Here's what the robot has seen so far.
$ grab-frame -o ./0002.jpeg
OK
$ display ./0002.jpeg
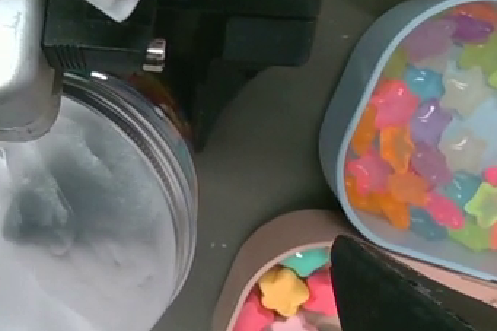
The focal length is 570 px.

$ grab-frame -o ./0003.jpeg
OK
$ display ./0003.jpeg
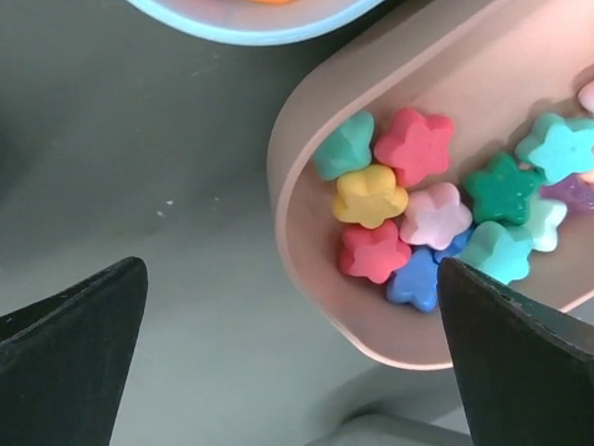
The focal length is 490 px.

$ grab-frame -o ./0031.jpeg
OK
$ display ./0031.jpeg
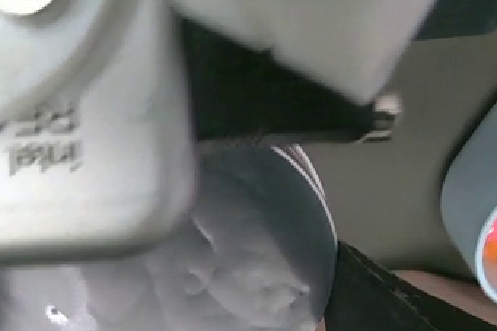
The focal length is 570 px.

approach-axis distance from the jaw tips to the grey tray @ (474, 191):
4.8 cm
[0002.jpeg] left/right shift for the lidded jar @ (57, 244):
2.6 cm left
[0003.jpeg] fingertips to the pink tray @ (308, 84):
5.5 cm
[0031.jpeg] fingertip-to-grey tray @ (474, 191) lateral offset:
11.4 cm right
